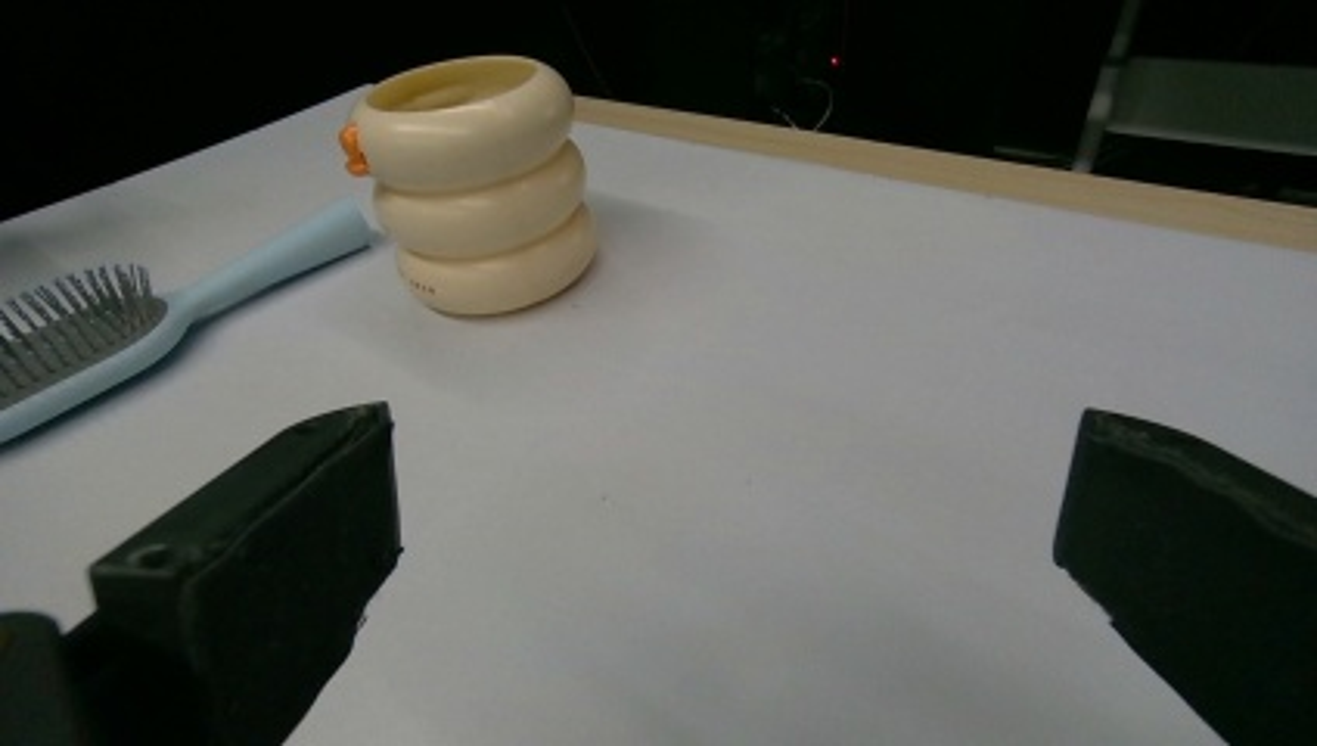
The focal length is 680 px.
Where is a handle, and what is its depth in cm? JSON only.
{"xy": [330, 234], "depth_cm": 38.5}
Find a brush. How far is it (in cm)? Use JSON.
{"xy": [88, 327], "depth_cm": 32.4}
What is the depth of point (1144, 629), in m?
0.07
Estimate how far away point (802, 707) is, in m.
0.18
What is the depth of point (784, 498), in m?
0.23
